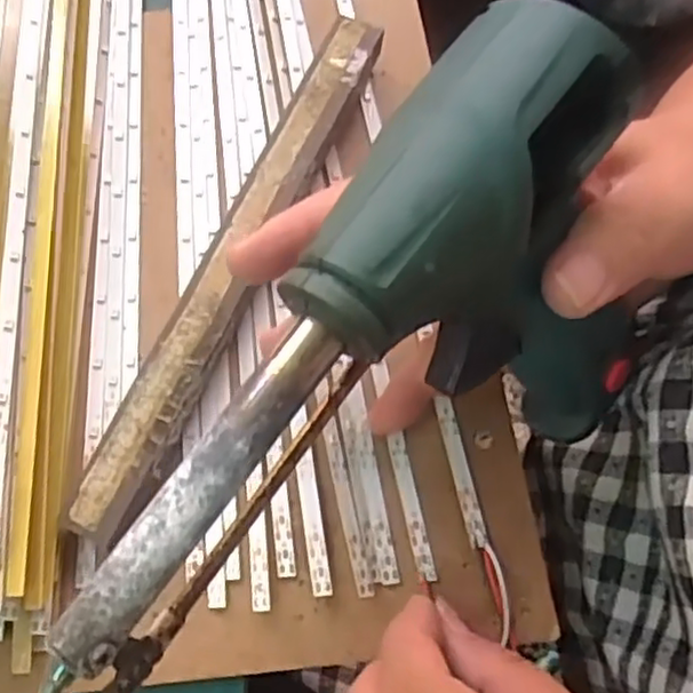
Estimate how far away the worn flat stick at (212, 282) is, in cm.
27.3
